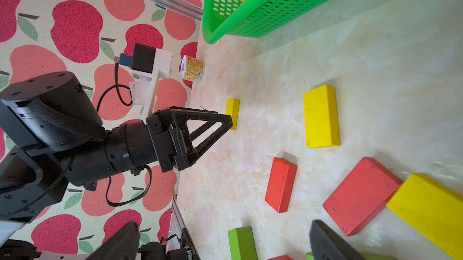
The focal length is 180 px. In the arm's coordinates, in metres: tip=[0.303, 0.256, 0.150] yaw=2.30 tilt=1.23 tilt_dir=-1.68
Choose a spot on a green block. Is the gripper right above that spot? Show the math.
Green block: pixel (243, 252)
Where the gripper would land: (355, 218)
Gap right in the image ≈ -0.163 m
Gap up in the image ≈ -0.061 m
Image right, in the arm's axes = (cos(yaw), sin(yaw)) = (cos(2.30), sin(2.30)) = (-0.666, 0.746)
Image up, in the arm's axes = (-sin(yaw), cos(yaw)) = (-0.746, -0.666)
Move = gap right × image right + gap up × image up = -0.163 × (-0.666, 0.746) + (-0.061) × (-0.746, -0.666) = (0.154, -0.081) m
New position = tip + move = (0.303, 0.256) + (0.154, -0.081) = (0.457, 0.175) m
Distance to move = √(0.154² + (-0.081)²) = 0.174 m
Lined up (within 0.02 m)? 0.174 ≥ 0.02, so no
